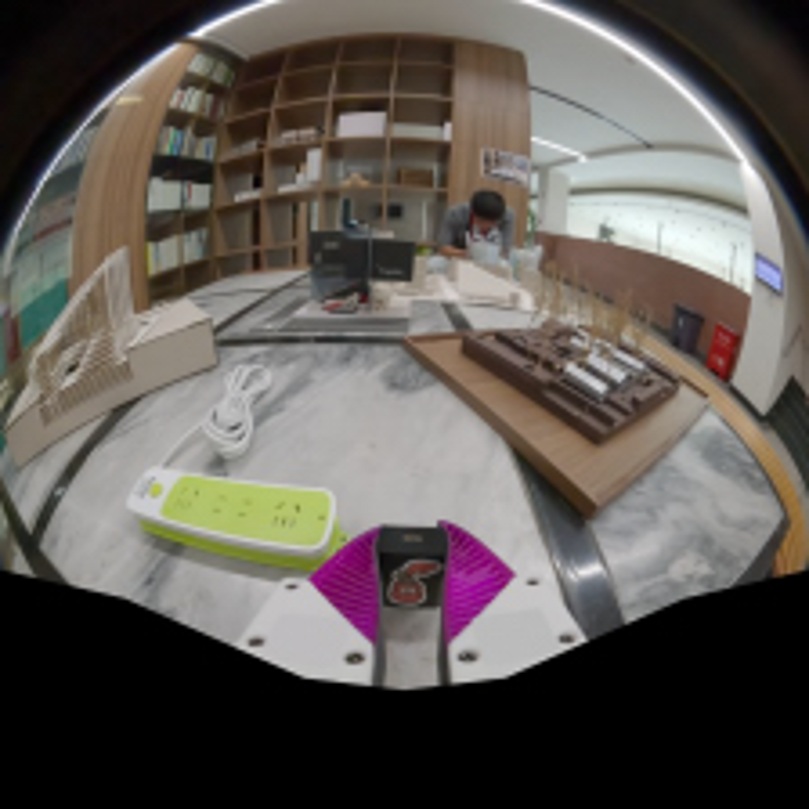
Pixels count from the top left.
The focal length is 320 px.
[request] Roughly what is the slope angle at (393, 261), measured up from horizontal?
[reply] around 89°
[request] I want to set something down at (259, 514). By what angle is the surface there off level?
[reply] around 0°
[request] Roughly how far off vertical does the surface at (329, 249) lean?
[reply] around 4°
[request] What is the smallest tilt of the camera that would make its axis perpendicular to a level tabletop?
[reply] around 58°
